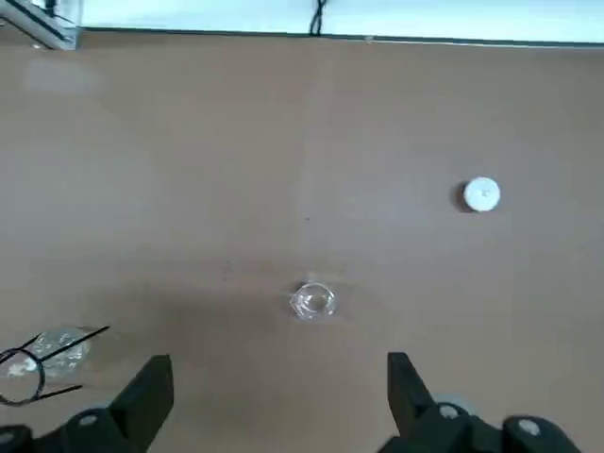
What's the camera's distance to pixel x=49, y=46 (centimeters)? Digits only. 63.4
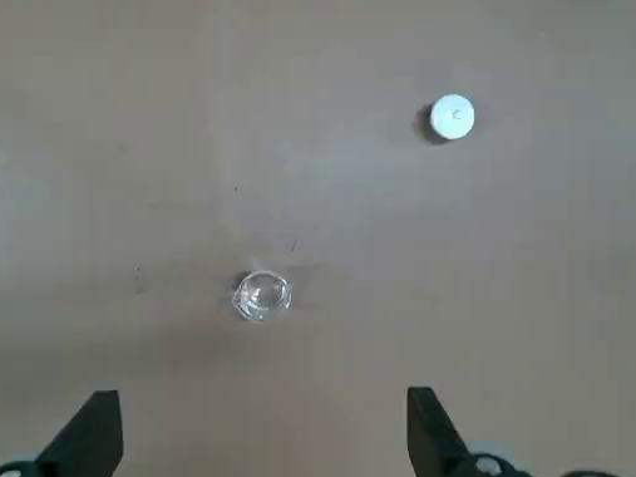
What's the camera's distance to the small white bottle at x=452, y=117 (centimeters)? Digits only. 57.5
